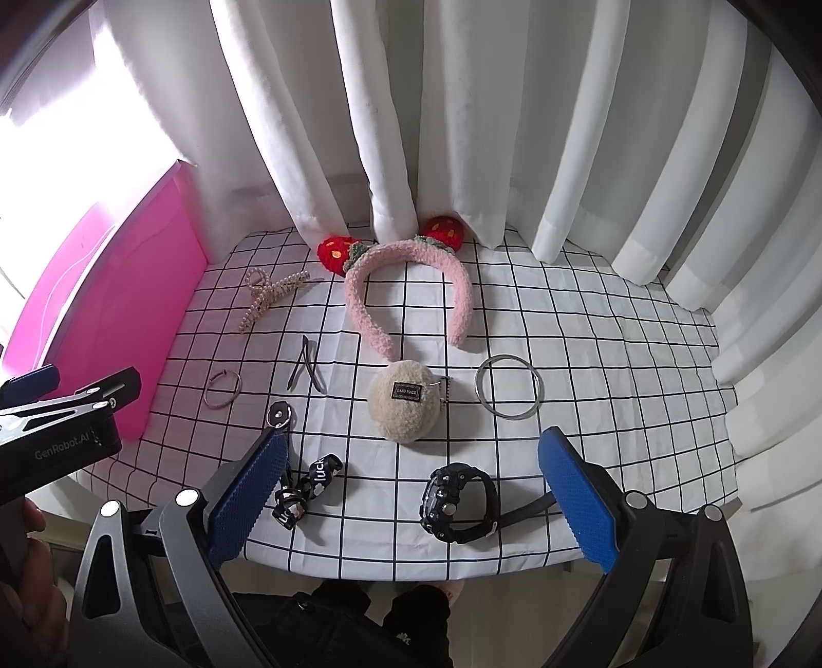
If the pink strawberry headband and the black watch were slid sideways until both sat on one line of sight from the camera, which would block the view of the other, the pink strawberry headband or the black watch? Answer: The black watch
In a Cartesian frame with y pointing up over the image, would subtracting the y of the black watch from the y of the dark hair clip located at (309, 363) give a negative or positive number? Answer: Positive
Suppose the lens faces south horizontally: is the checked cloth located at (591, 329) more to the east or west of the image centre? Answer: West
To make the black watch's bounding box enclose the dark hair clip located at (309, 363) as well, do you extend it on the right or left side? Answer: Left
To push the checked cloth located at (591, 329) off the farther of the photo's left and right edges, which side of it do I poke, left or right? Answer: Right
